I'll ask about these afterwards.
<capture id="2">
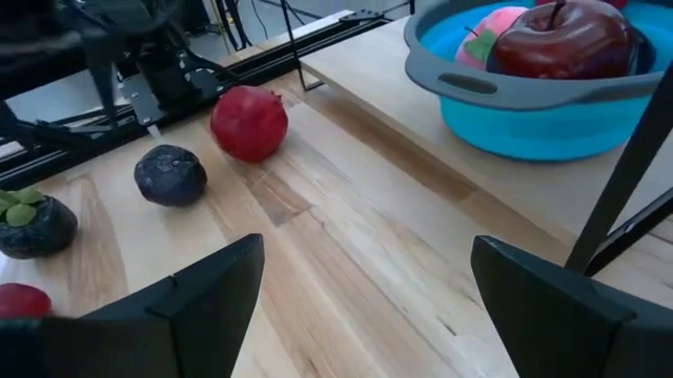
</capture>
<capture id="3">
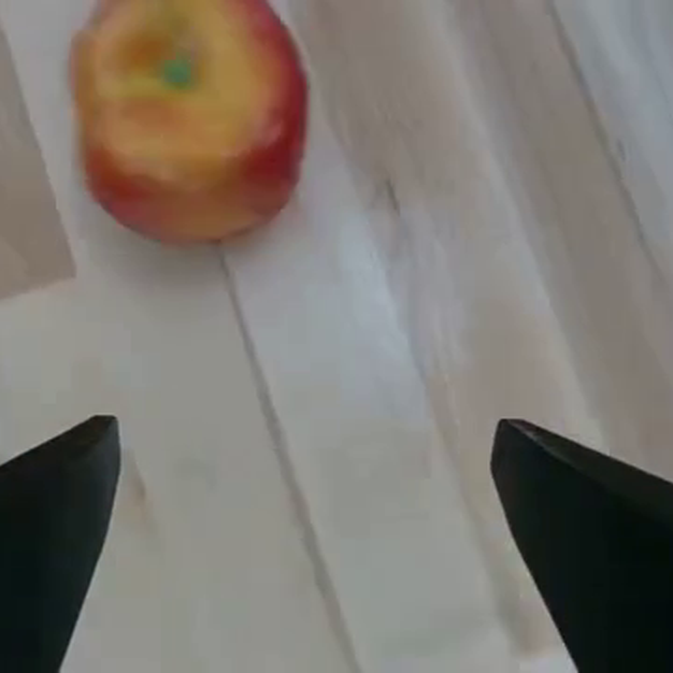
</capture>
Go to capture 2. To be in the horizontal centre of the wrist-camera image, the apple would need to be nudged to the left.
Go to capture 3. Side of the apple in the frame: left.
